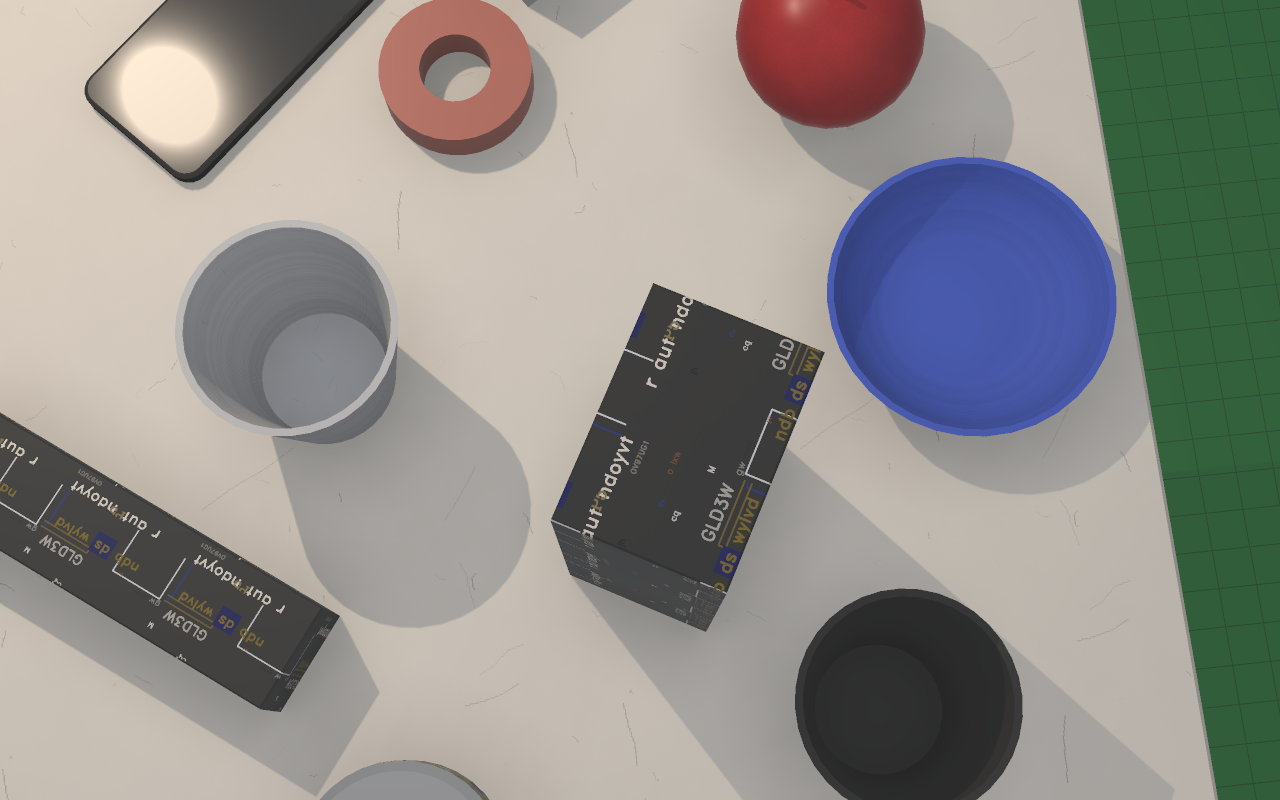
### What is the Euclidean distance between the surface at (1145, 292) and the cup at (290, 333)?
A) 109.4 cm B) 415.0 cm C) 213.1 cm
A) 109.4 cm

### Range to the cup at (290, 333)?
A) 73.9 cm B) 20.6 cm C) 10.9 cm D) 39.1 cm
A) 73.9 cm

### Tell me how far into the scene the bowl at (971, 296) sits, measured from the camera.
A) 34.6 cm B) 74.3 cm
B) 74.3 cm

